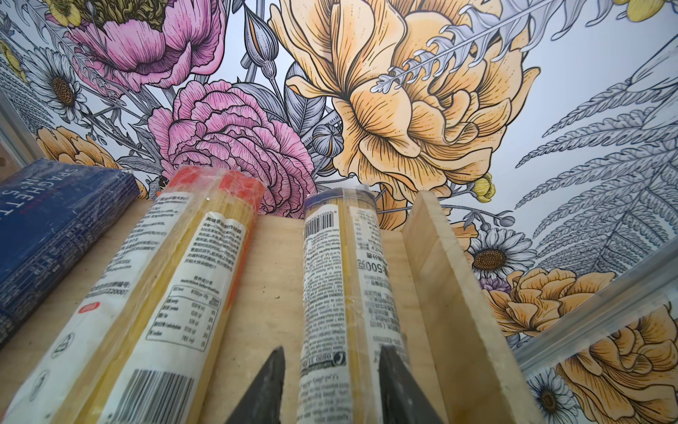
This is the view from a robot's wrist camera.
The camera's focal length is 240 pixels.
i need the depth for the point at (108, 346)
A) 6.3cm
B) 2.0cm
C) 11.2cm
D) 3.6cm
C
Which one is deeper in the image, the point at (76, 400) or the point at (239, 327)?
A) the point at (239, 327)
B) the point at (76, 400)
A
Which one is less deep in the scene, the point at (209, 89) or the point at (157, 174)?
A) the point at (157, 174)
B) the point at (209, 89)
B
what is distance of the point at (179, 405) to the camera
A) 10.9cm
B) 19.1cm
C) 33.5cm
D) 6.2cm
A
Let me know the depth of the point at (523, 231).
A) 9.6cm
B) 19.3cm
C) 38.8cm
C
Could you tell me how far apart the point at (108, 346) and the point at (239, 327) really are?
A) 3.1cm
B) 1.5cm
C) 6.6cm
C
